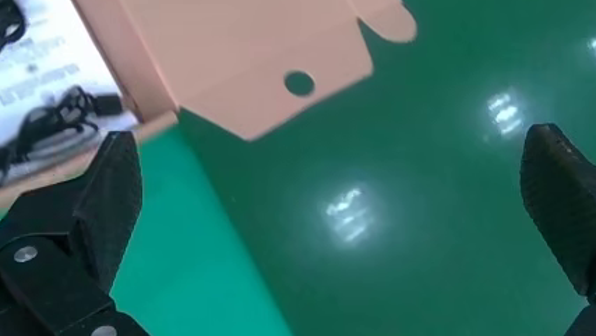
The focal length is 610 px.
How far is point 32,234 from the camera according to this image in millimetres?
106

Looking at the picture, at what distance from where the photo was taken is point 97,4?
41.8 cm

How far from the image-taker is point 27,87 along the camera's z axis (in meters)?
0.400

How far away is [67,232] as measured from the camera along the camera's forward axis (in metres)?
0.107

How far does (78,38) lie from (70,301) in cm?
37.9

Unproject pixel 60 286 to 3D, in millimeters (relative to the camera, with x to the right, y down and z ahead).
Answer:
(-36, 18, 92)

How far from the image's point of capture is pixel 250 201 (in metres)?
0.479

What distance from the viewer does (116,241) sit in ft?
0.428

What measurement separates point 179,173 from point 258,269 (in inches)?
3.73

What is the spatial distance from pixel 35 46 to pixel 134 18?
73 mm

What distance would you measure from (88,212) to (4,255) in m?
0.020

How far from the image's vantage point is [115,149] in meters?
0.134

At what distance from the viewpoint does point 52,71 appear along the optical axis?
0.412m

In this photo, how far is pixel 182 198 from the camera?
447 millimetres

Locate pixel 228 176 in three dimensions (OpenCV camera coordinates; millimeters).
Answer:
(-54, 6, 475)

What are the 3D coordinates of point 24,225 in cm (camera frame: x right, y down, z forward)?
(-4.9, 1.0, 10.9)

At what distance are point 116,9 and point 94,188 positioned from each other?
1.038 ft
